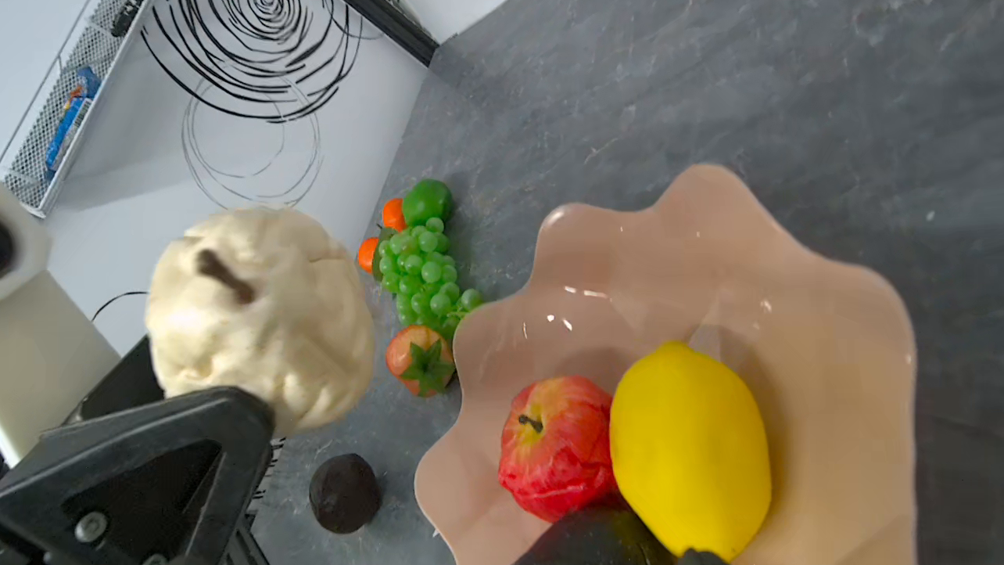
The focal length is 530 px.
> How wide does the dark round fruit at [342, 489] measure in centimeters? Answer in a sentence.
The dark round fruit at [342, 489] measures 5.7cm across.
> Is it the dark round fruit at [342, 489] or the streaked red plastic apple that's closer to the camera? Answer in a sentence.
Depth-wise, of the dark round fruit at [342, 489] and the streaked red plastic apple, the nearer is the streaked red plastic apple.
